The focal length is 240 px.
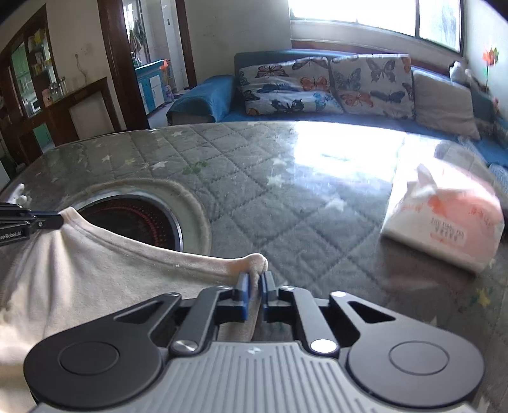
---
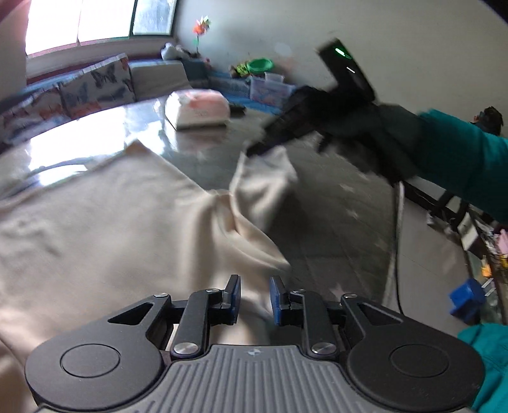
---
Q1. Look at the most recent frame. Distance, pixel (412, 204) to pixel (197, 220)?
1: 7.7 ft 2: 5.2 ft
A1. 1

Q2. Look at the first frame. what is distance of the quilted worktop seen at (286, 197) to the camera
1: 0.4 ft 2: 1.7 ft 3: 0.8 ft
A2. 3

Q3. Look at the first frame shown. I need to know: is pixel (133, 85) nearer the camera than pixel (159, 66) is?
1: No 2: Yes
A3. 2

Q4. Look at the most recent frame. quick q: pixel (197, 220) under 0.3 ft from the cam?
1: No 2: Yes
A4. 1

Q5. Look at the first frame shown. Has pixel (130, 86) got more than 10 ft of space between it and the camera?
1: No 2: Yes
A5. 1

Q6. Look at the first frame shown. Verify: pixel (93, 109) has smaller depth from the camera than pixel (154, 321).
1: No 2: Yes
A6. 1

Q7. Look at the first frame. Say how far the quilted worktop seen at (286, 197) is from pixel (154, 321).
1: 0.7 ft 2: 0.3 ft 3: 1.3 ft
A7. 1

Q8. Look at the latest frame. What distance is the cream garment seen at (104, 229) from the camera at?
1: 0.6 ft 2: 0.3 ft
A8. 1

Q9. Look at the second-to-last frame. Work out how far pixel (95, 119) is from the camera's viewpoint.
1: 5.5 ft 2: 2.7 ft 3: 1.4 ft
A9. 1

